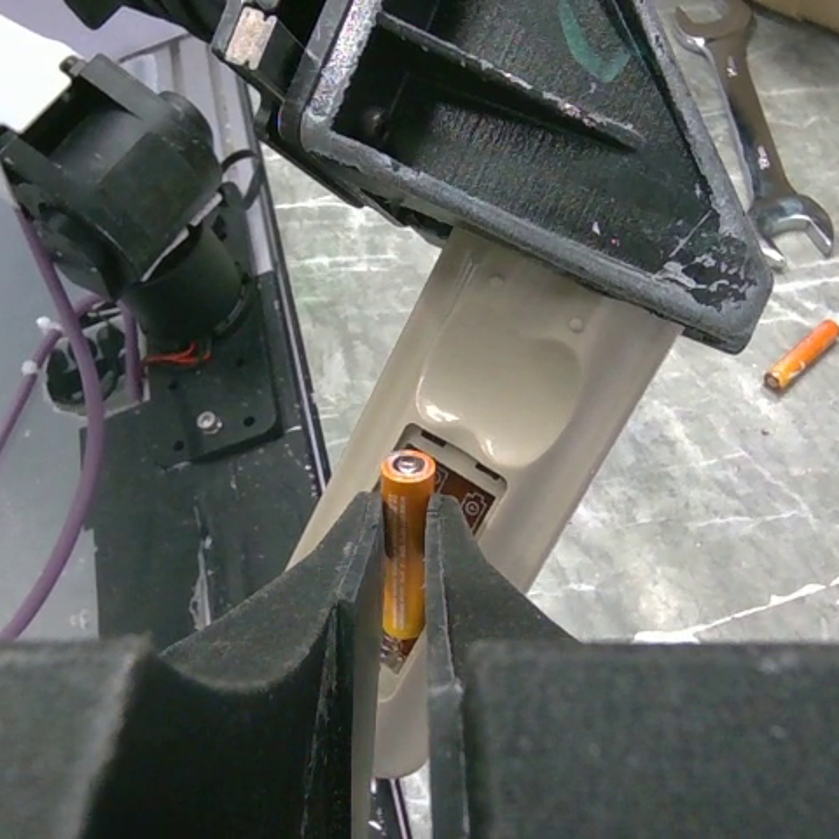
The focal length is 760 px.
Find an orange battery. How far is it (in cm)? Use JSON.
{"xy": [799, 359], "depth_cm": 35.3}
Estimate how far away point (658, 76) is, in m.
0.127
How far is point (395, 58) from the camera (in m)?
0.132
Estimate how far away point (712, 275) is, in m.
0.126
